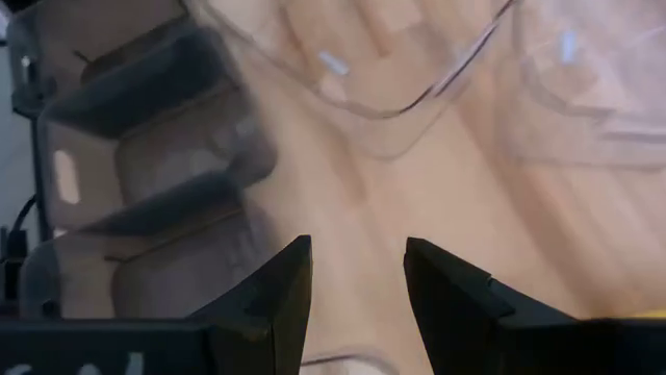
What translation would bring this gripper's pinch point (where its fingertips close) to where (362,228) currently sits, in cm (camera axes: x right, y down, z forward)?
(1.9, 1.7, 19.9)

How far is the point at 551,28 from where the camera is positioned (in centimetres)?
33.0

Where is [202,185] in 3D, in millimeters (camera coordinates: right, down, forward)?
(-112, -3, 296)

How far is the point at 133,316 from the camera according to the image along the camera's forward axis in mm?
317

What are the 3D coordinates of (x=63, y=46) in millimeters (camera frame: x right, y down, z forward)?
(-323, -174, 405)

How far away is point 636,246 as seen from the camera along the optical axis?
266 mm

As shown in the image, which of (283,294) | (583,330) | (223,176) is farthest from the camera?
(223,176)

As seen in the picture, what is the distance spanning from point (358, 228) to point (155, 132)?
254 mm

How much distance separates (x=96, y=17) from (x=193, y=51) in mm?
148

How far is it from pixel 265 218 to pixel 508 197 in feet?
0.725

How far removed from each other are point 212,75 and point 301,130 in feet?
0.407

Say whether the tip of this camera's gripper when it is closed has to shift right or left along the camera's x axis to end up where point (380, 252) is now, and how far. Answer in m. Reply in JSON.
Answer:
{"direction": "right", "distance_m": 0.033}

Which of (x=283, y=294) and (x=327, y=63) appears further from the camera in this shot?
(x=327, y=63)

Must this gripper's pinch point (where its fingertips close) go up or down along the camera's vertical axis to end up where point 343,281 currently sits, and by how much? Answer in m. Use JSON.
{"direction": "down", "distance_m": 0.062}

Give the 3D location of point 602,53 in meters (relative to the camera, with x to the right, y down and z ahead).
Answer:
(0.254, -0.128, 0.314)

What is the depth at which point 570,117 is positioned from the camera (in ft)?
0.993

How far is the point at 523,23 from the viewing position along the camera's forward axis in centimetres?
33.6

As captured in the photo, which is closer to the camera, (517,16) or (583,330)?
(583,330)

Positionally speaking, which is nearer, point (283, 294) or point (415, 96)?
point (283, 294)

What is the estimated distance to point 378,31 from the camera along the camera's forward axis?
36.2 cm

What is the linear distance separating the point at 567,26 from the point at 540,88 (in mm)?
74

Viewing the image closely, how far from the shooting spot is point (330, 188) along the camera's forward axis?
32.5 centimetres

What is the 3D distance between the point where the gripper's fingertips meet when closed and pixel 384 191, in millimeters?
209

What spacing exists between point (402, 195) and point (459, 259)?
22.6 centimetres

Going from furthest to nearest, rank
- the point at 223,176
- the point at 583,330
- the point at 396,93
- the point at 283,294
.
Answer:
the point at 396,93
the point at 223,176
the point at 283,294
the point at 583,330

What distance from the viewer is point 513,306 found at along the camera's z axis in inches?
2.47

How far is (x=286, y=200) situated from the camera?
0.330 meters
